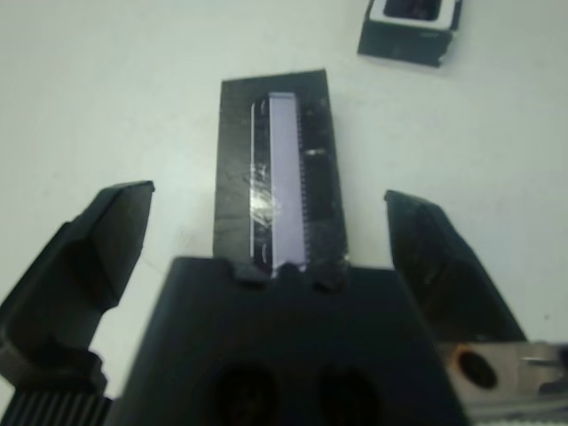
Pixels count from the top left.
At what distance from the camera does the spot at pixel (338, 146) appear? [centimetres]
14.7
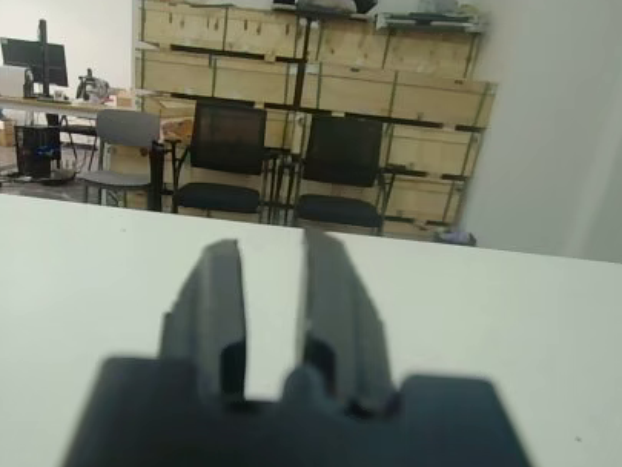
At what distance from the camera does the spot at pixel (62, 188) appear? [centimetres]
299.1
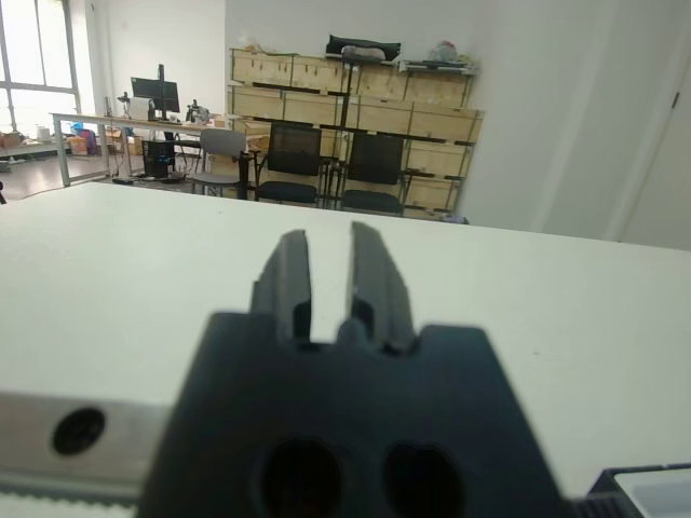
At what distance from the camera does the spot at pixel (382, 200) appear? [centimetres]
247.8
